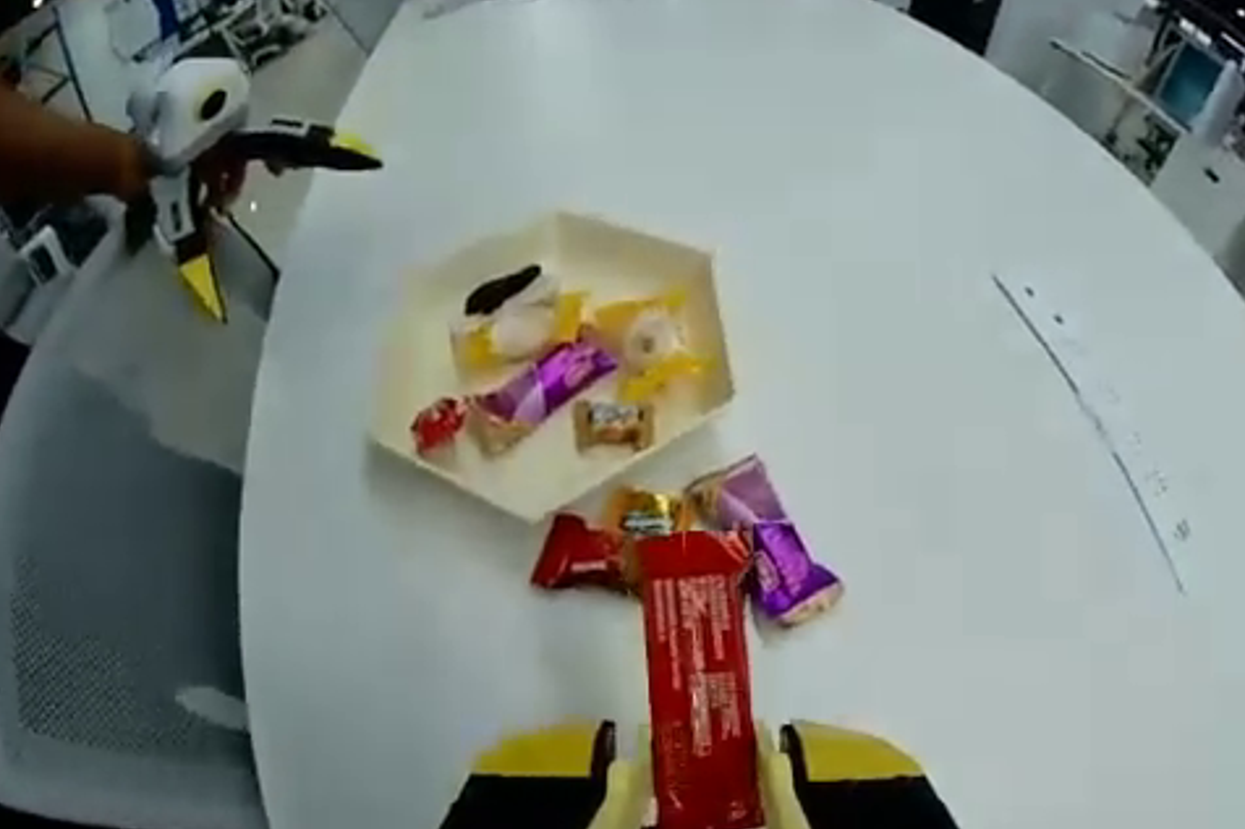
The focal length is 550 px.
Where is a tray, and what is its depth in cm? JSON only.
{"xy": [419, 401], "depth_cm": 28.6}
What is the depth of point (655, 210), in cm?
39.3
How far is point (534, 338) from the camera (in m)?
0.293
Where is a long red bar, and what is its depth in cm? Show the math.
Position in the image: (689, 676)
Edges: (651, 690), (750, 685)
Apparent size = √((750 − 651)² + (690 − 685)²) = 99 px
Actual size ≈ 2.5 cm
Distance = focal length × actual size / apparent size = 550 × 2.5 / 99 = 13.9 cm
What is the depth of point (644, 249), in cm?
33.1
